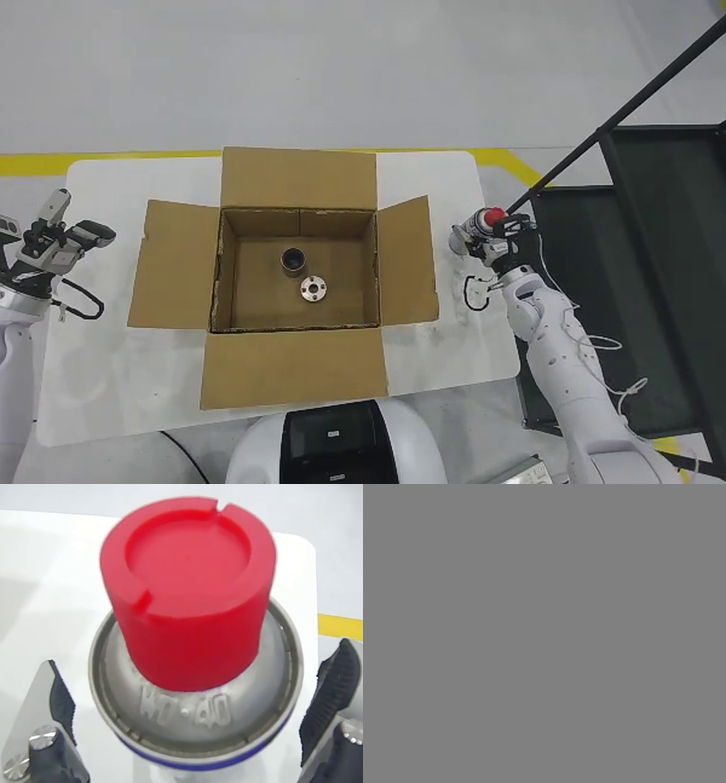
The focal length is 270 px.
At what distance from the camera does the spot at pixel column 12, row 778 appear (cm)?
7.7
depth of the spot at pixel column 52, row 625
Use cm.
29.1
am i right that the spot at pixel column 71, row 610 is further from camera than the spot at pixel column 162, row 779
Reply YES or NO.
YES
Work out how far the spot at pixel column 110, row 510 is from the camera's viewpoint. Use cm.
154.9
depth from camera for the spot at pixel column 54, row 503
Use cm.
164.5
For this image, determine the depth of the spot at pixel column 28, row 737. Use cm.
8.6
